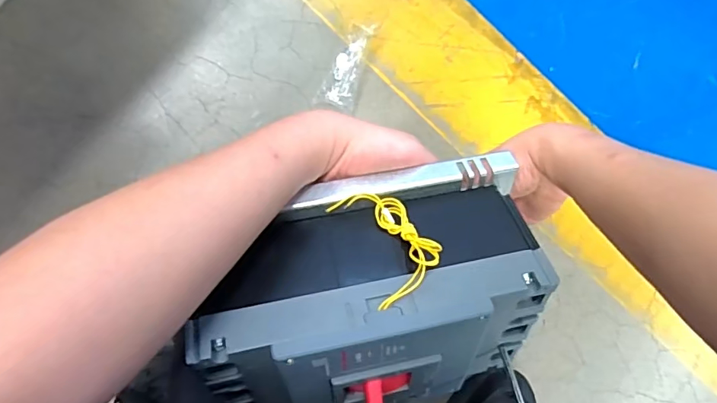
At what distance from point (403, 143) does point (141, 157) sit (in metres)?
0.322

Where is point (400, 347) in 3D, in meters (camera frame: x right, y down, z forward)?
(0.029, 0.100, 0.326)

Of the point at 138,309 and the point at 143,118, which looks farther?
the point at 143,118

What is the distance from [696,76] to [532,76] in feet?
0.799

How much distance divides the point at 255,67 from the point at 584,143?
0.370 m

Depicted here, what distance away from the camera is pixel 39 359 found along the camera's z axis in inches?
7.44

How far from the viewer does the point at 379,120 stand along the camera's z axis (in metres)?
0.574

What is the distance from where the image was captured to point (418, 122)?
580mm

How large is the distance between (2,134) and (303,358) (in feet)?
1.485

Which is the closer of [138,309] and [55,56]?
[138,309]

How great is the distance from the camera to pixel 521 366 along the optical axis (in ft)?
1.912

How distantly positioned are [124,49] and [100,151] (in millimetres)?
119

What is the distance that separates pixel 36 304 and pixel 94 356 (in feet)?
0.122

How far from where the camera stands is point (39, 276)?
0.198m

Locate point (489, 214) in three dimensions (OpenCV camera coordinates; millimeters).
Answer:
(104, 10, 377)

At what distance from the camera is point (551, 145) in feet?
1.305

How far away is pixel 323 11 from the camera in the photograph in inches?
22.53

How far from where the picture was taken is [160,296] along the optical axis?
0.794ft

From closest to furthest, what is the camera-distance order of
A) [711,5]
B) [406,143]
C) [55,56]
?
[406,143], [55,56], [711,5]

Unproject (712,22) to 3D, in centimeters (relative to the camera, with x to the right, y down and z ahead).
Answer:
(49.7, -25.2, 66.8)

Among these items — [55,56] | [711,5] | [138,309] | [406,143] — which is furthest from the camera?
[711,5]

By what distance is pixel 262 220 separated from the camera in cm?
32.0

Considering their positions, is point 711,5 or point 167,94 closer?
point 167,94
